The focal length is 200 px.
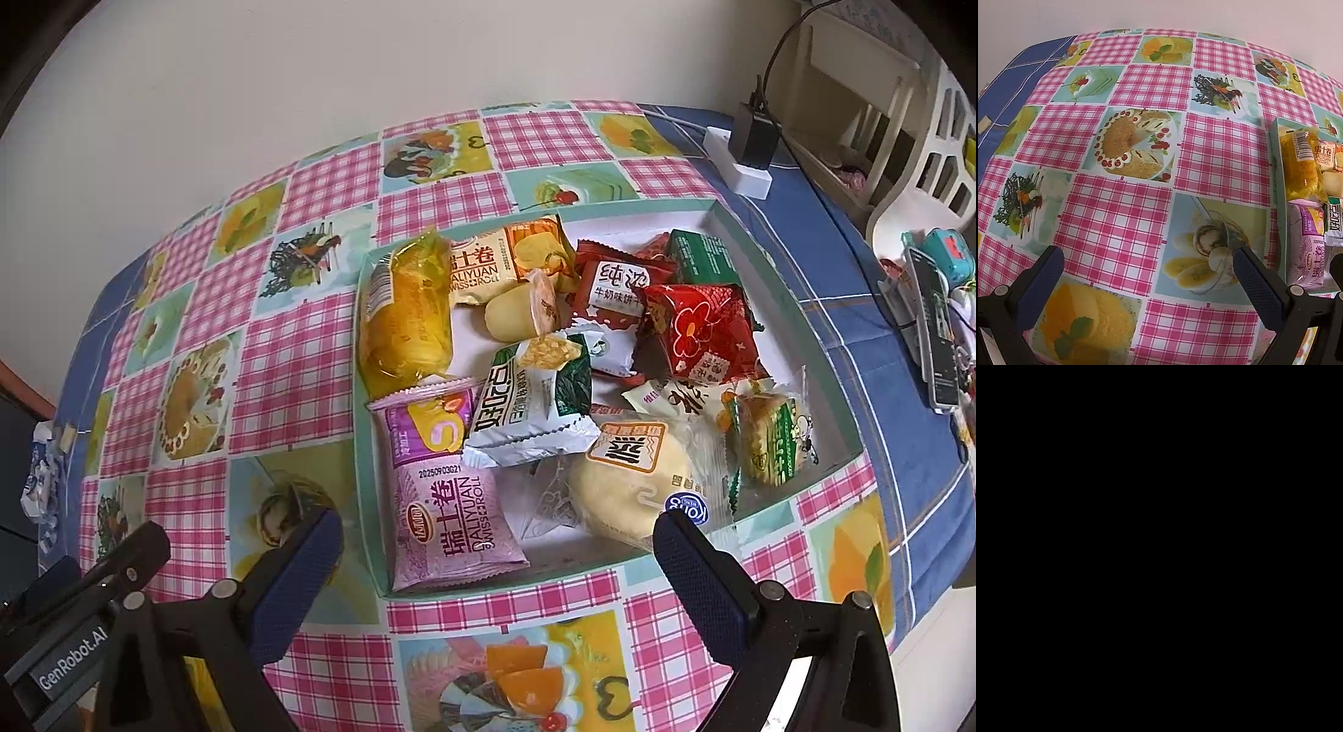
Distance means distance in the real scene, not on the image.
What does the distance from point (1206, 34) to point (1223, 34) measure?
0.146 ft

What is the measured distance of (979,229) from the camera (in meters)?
0.210

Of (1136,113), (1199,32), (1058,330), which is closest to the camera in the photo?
(1058,330)

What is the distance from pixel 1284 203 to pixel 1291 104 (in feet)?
0.753

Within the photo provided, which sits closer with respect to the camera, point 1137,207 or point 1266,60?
point 1137,207

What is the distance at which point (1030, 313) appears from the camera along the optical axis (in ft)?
0.188

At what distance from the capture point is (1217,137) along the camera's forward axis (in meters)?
0.269

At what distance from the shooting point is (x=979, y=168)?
0.260 metres

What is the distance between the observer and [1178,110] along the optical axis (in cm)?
28.8

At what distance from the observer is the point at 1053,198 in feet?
0.767

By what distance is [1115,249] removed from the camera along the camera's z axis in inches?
8.14

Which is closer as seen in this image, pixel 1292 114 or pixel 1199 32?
pixel 1292 114

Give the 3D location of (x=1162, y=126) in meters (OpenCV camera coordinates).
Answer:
(0.003, -0.079, 0.277)

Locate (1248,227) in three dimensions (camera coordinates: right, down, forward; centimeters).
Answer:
(10.4, 5.2, 21.4)

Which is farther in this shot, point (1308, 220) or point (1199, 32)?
point (1199, 32)

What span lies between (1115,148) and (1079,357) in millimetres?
271

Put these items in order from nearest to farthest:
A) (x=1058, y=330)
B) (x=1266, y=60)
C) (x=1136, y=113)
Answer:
(x=1058, y=330), (x=1136, y=113), (x=1266, y=60)

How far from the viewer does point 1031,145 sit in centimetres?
27.3

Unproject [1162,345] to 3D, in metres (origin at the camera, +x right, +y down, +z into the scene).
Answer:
(0.005, 0.169, 0.159)

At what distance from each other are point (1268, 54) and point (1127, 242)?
19.83 inches

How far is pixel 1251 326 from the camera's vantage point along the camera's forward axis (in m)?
0.163

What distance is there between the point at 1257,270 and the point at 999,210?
1.045 feet
